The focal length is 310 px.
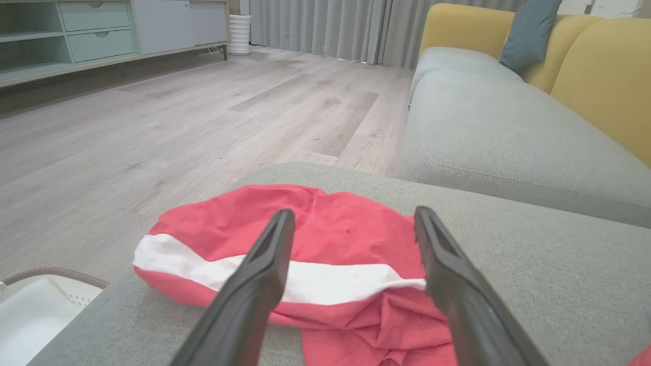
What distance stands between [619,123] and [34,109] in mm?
2413

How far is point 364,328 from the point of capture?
0.669 feet

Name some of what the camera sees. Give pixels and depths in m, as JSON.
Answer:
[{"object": "banded garment", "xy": [233, 215], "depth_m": 0.292}]

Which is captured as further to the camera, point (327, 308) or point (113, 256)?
point (113, 256)

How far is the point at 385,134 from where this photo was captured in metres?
1.61

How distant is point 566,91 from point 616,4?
79.0cm

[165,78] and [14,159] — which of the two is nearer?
[14,159]

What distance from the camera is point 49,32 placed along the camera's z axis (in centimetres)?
154.9

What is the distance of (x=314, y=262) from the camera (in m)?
0.24

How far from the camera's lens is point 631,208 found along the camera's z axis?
19.38 inches

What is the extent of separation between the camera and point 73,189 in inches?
40.37

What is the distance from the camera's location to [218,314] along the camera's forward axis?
0.229 ft

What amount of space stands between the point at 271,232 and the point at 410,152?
62.6cm

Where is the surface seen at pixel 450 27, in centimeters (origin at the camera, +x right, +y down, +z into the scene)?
(101.5, -126.8, 241.7)

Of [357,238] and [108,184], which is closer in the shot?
[357,238]

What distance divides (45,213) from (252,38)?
3453mm

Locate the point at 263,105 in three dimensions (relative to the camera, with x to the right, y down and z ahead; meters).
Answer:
(-0.360, -0.456, 1.859)

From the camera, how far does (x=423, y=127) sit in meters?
0.74
